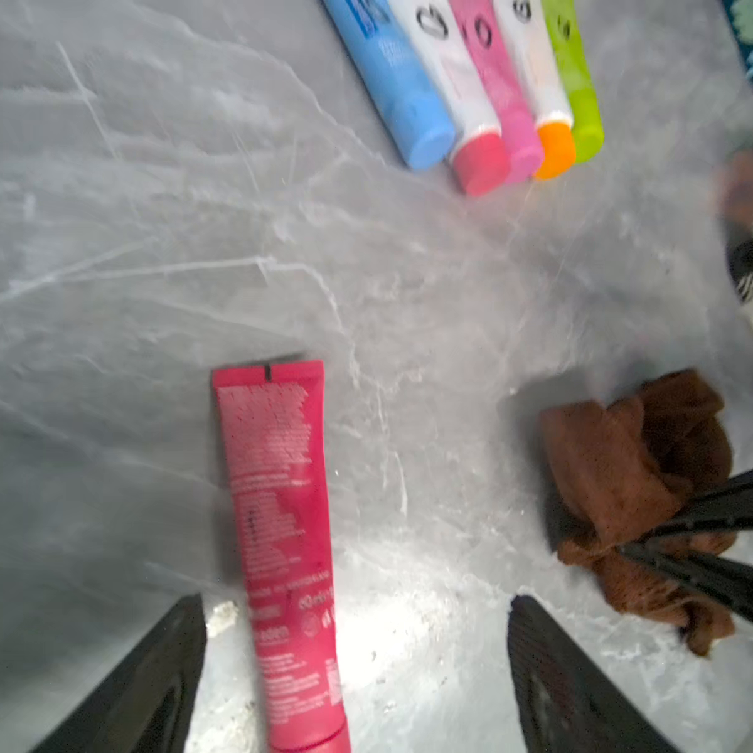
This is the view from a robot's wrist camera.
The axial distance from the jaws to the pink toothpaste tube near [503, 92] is 23 centimeters.
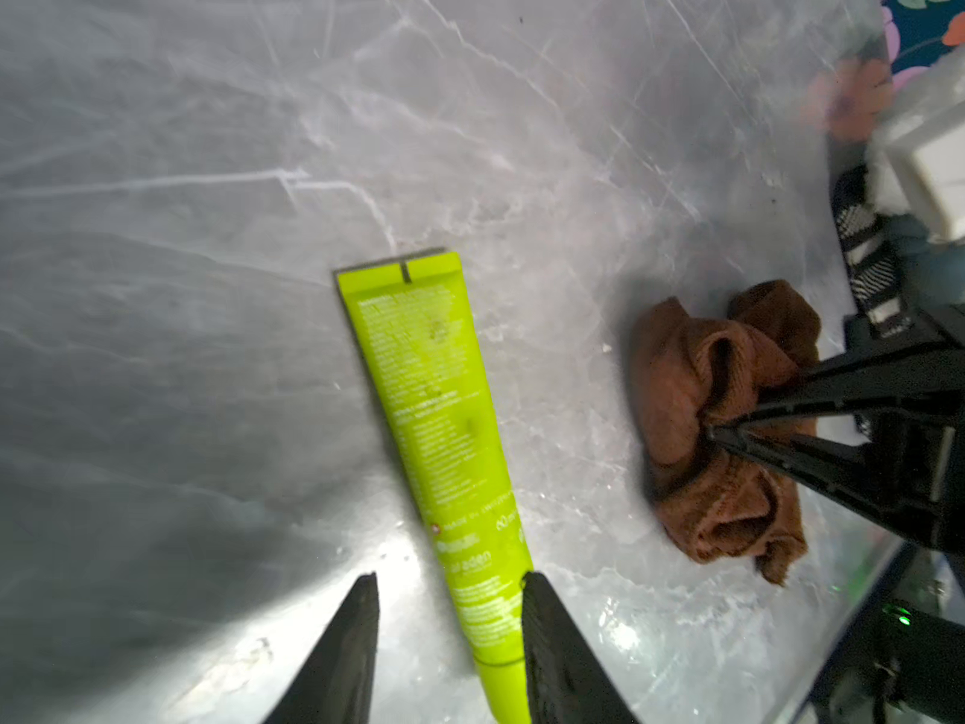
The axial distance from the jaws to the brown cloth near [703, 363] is 8 centimeters.
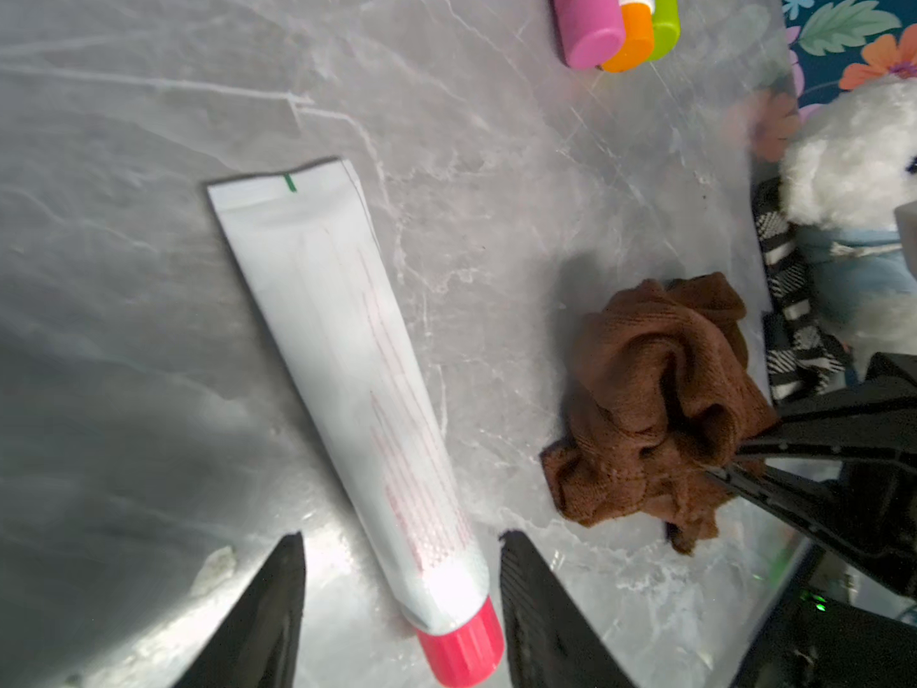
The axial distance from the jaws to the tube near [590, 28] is 18 centimeters.
